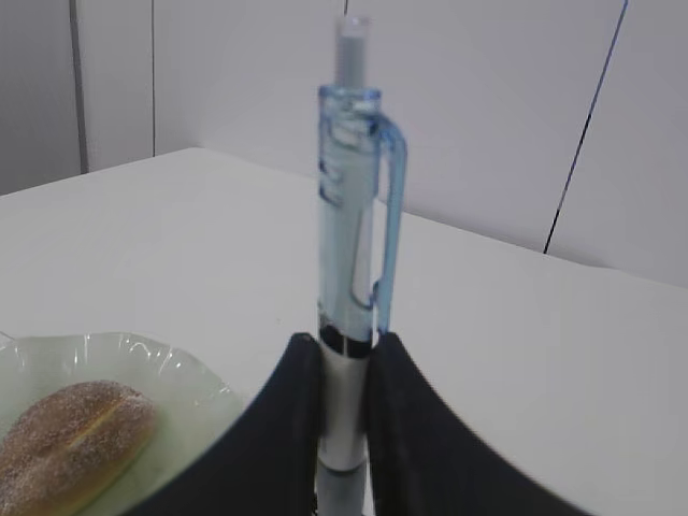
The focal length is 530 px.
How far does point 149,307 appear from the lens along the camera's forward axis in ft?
1.83

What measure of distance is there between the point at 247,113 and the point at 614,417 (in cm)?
80.4

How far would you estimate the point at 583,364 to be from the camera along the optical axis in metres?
0.56

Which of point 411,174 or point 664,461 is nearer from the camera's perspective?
point 664,461

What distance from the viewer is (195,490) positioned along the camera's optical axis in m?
0.06

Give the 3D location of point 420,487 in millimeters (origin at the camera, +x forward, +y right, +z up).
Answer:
(65, 9, -30)

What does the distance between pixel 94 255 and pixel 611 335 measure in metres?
0.63

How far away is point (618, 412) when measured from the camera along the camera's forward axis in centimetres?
50.1

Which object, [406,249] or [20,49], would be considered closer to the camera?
[406,249]

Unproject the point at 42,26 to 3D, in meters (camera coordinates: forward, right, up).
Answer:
(1.090, -0.624, 0.434)

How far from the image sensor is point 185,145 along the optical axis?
112.9cm

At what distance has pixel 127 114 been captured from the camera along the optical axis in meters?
1.17

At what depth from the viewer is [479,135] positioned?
857 mm

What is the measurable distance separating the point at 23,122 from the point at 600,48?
1.10 metres

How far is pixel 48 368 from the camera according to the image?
15.56 inches

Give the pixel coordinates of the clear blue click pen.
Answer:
(352, 247)

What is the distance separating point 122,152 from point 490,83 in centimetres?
83.9

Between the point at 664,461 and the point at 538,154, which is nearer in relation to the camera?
the point at 664,461
